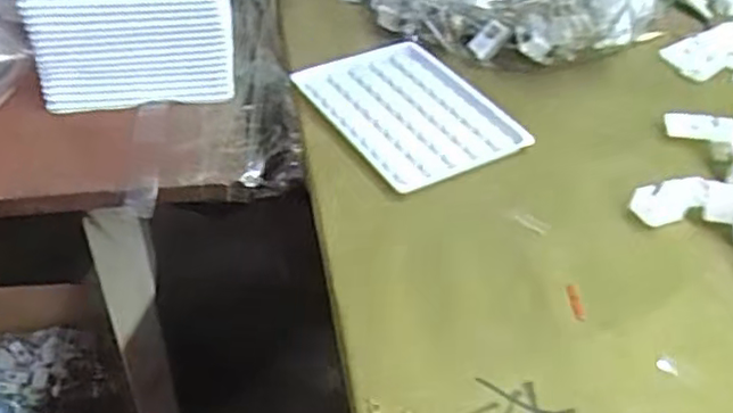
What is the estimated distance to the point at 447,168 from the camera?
16.04 inches

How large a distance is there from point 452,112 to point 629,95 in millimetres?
128

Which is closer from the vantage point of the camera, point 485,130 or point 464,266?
point 464,266

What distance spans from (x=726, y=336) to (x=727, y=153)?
0.436 ft

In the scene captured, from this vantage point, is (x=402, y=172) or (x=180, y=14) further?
(x=180, y=14)

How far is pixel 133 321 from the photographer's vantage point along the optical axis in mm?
624

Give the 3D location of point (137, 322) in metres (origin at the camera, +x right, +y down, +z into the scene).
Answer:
(-0.194, 0.098, 0.627)

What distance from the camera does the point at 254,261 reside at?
1.014m

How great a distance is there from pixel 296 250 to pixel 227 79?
495 millimetres

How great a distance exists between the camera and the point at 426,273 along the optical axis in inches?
14.01

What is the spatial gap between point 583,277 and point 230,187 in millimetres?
225

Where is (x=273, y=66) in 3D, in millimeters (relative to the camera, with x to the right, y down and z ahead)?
(-66, -99, 527)

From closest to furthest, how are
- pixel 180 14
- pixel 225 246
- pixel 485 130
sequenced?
pixel 485 130 → pixel 180 14 → pixel 225 246

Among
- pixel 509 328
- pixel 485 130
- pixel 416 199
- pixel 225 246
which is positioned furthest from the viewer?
pixel 225 246

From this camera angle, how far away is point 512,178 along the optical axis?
0.406m

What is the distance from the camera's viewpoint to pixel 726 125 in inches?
17.38

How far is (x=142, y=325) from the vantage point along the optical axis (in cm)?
63.2

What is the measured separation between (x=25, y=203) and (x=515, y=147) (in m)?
0.298

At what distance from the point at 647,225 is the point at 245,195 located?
241mm

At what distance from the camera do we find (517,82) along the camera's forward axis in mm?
488

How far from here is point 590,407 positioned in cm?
30.1

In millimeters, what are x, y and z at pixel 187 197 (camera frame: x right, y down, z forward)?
(-115, -6, 478)

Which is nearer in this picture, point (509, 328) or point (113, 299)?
point (509, 328)
